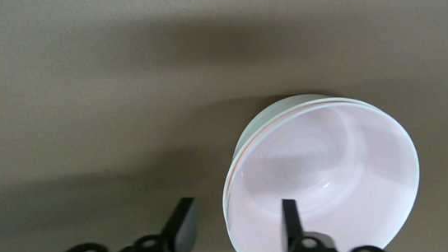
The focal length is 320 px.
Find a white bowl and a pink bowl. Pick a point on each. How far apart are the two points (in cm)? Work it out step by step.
White bowl: pixel (276, 115), depth: about 18.4 cm
Pink bowl: pixel (321, 183), depth: about 24.0 cm
Difference across the image: about 6.6 cm
Depth difference = 24.0 - 18.4 = 5.6 cm
Straight-line distance = sqrt(difference across the image^2 + depth difference^2) = sqrt(6.6^2 + 5.6^2) = 8.7 cm
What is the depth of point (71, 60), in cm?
18.6
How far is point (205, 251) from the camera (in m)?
0.243
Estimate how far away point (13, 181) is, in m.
0.199
